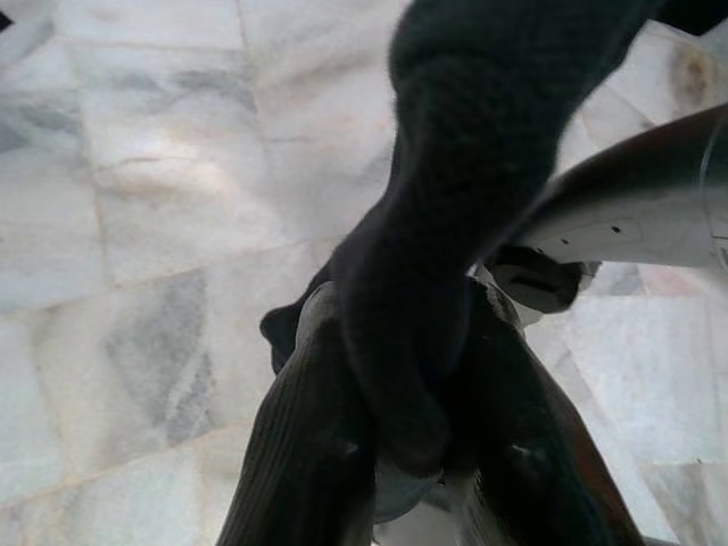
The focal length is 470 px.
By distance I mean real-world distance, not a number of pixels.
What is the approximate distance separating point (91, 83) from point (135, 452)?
60.5 centimetres

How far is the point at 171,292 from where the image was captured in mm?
697

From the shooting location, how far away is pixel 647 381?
2.718ft

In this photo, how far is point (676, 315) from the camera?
0.872 m

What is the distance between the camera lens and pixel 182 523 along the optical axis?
62.1 centimetres

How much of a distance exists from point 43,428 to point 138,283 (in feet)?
0.749

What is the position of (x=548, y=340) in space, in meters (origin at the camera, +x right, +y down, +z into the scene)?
(0.322, 0.122, 0.811)

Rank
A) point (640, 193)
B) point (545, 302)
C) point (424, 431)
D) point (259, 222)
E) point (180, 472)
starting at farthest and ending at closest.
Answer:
point (259, 222), point (180, 472), point (545, 302), point (640, 193), point (424, 431)

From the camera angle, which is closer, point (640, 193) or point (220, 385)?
point (640, 193)

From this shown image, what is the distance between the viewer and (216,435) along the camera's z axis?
0.656 metres

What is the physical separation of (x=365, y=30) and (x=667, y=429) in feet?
3.055

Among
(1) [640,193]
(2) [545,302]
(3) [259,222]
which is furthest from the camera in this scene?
(3) [259,222]

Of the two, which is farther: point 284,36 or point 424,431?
point 284,36

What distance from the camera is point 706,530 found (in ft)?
2.586

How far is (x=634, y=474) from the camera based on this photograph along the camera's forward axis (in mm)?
783

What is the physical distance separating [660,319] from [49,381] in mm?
1028

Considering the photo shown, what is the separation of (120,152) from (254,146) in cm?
21.4

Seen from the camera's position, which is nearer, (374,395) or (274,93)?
(374,395)

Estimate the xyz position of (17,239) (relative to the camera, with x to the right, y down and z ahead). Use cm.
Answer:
(-52.2, -4.9, 68.3)

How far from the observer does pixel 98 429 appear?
0.633 meters

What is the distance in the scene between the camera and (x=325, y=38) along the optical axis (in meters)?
0.870

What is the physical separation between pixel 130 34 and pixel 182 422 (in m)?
0.670

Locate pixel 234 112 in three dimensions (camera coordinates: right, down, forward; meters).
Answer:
(-0.230, -0.279, 0.798)
